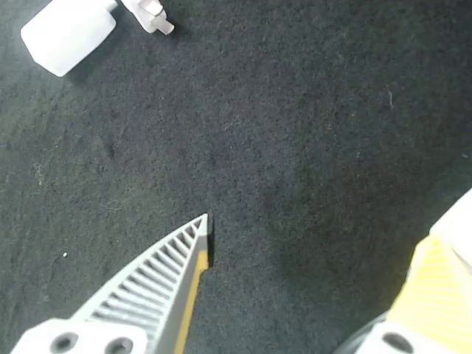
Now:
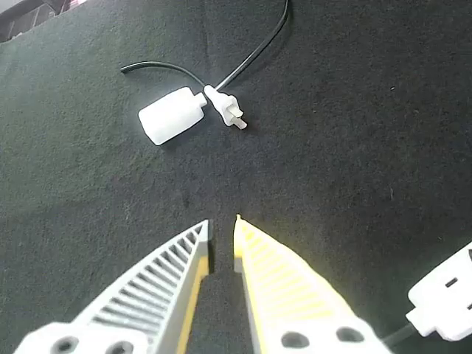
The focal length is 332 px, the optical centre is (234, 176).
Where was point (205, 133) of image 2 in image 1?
[121, 48]
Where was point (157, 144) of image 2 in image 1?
[59, 75]
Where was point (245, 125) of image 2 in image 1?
[172, 27]
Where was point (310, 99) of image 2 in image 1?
out of view
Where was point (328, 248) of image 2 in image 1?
[306, 190]
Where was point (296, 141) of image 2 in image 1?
[247, 41]
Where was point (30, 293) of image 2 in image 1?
out of view
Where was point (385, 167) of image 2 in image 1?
[378, 59]
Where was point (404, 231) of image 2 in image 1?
[412, 152]
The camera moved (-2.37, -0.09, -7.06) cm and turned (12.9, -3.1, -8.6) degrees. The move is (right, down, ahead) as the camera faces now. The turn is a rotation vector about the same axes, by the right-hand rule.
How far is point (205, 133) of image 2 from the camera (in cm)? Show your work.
In image 1: (121, 48)
Lens distortion: small
With the camera's turn undone = (121, 48) rotated by (-12.9, 3.1, 8.6) degrees = (160, 117)
Parallax in x = 160 - 205 = -45 px
Pixels from centre = 160 - 234 = -74 px
Depth = (focal length · move right - pixels from centre · move ahead) / parallax = (332 · (-2.37) - (-74) · (-7.06)) / (-45) = (-786.84 - 522.44) / (-45) = -1309.28 / (-45) = 29.1 cm
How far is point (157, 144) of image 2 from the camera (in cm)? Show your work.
In image 1: (59, 75)
Lens distortion: small
With the camera's turn undone = (59, 75) rotated by (-12.9, 3.1, 8.6) degrees = (99, 132)
Parallax in x = 99 - 157 = -58 px
Pixels from centre = 99 - 234 = -135 px
Depth = (focal length · move right - pixels from centre · move ahead) / parallax = (332 · (-2.37) - (-135) · (-7.06)) / (-58) = (-786.84 - 953.1) / (-58) = -1739.94 / (-58) = 30.0 cm
